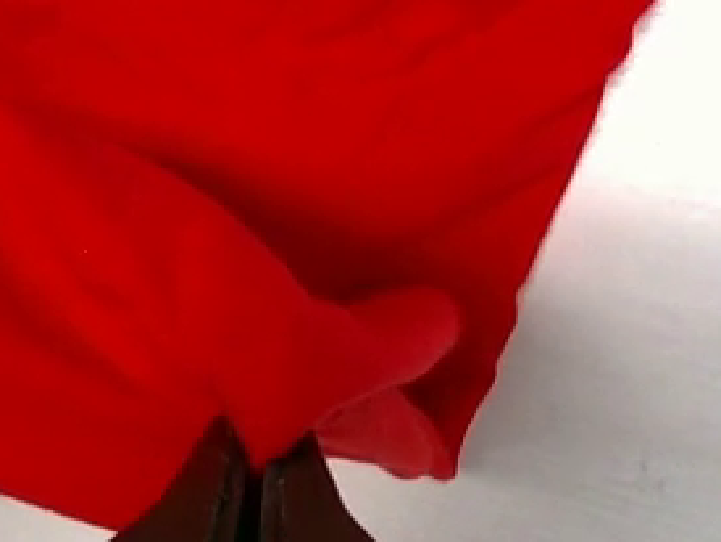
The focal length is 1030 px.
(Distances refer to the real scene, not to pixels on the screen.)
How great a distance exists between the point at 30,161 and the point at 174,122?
5.45 inches

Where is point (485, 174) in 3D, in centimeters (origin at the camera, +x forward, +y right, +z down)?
(29.1, 3.4, -2.6)

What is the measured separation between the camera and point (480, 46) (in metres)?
0.286

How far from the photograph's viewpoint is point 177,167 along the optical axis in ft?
1.011

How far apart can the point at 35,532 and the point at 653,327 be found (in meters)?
0.210

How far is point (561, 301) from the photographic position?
0.293 m

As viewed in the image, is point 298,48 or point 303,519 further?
point 298,48

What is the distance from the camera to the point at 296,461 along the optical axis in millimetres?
120

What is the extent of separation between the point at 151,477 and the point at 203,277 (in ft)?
0.114

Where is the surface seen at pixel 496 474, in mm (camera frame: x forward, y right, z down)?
(303, 40, 60)

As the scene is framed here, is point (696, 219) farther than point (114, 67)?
No

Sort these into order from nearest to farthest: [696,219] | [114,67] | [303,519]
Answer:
[303,519]
[696,219]
[114,67]

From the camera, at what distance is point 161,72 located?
1.005 ft

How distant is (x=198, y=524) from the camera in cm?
9.7

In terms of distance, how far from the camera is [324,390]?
5.67 inches

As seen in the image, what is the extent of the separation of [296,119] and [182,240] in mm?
145

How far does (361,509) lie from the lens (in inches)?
12.34

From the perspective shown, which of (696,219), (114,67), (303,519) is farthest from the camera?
(114,67)

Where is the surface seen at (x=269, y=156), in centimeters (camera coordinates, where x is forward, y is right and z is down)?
(30.2, -2.7, -3.3)

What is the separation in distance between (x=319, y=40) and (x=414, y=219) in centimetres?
5.7

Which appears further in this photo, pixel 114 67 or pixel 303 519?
pixel 114 67

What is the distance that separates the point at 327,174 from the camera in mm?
299

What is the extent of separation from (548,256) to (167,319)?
0.524 ft
